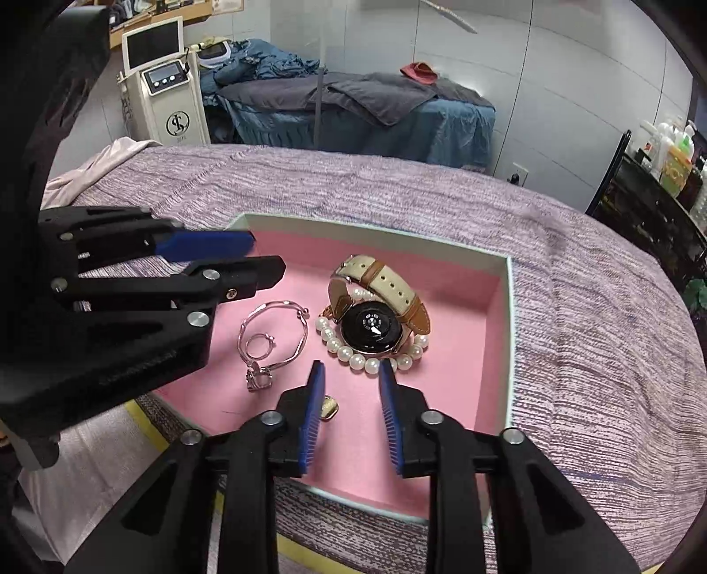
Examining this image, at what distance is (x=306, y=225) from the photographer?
0.18 m

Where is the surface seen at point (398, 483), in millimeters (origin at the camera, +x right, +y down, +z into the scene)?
(23, 95, 114)

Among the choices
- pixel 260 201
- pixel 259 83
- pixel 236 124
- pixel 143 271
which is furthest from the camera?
pixel 236 124

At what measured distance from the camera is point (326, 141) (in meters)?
0.74

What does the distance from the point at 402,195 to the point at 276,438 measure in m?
0.27

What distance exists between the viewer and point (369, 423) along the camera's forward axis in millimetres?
137

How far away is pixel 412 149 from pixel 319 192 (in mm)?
552

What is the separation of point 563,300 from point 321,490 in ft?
0.70

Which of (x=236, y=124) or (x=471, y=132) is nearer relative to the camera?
(x=471, y=132)

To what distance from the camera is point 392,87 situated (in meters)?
0.60

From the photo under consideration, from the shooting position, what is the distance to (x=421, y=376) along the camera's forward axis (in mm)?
152

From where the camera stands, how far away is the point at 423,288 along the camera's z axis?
0.606 ft

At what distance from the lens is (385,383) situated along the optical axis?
4.06 inches

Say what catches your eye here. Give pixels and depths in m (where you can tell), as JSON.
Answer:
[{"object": "silver chain bracelet", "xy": [274, 336]}, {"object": "yellow edge strip", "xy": [146, 424], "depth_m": 0.131}, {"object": "pink-lined jewelry box", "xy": [509, 309], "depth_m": 0.121}, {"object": "pearl bracelet", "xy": [354, 360]}, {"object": "beige strap", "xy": [393, 289], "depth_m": 0.129}, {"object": "white machine", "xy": [164, 102], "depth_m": 0.796}]

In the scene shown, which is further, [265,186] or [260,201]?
[265,186]

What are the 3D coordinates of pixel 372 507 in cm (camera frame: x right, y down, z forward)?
(0.7, 7.0, 7.1)

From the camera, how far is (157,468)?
46mm

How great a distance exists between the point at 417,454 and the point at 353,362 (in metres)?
0.09
